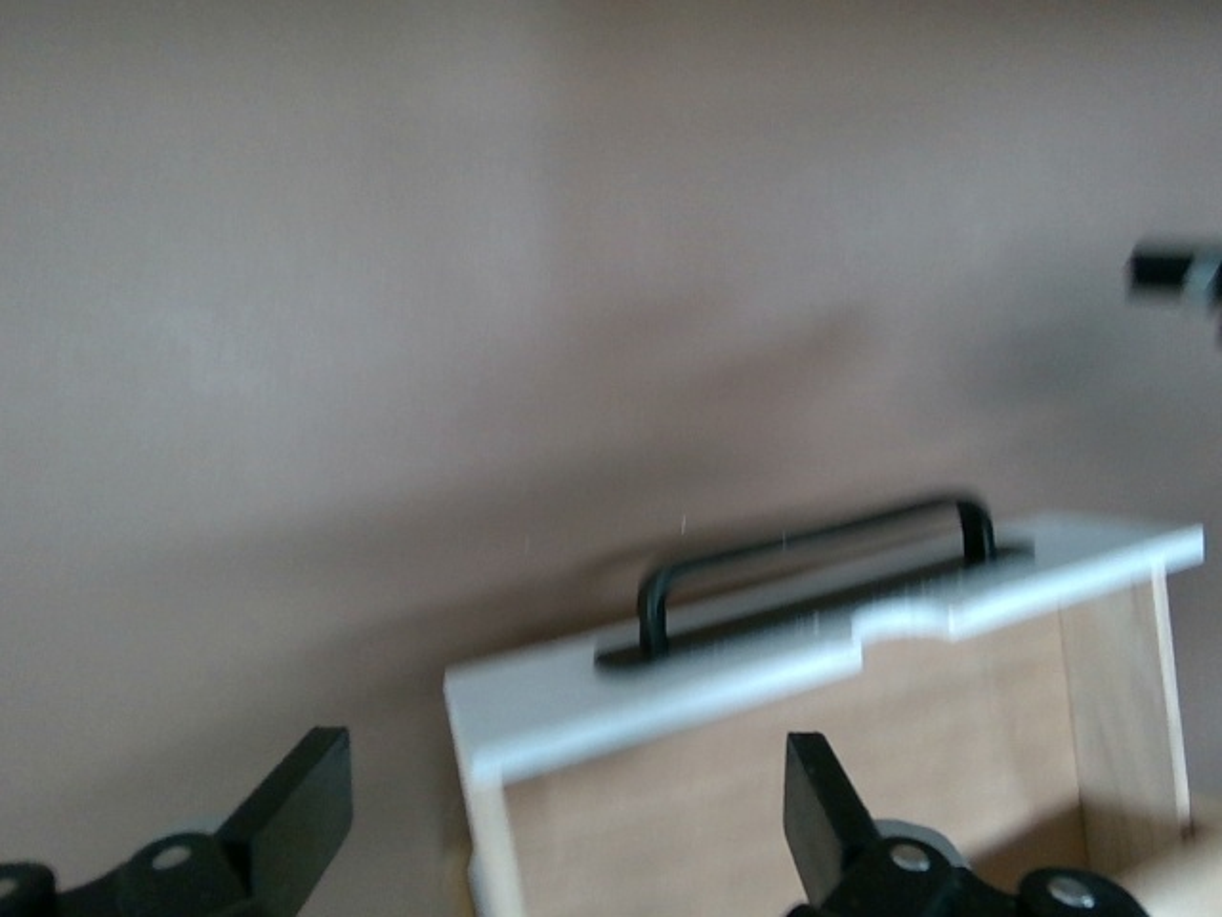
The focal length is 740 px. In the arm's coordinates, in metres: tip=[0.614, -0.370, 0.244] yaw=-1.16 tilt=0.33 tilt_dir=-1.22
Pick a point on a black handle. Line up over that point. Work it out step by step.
Black handle: at (659, 581)
Going straight down, the gripper lands at: (448, 537)
Gap right in the image: about 0.069 m
Gap up in the image: about 0.001 m
Image right, in the arm's axes = (cos(yaw), sin(yaw)) = (cos(-1.16), sin(-1.16)) = (0.399, -0.917)
Image up, in the arm's axes = (-sin(yaw), cos(yaw)) = (0.917, 0.399)
Move = gap right * image right + gap up * image up = 0.069 * (0.399, -0.917) + 0.001 * (0.917, 0.399) = (0.028, -0.063) m
New position = tip + move = (0.614, -0.370) + (0.028, -0.063) = (0.642, -0.433) m
Distance to move = sqrt(0.028^2 + (-0.063)^2) = 0.069 m
Lined up to begin with (within 0.02 m)? 0.069 >= 0.02, so no
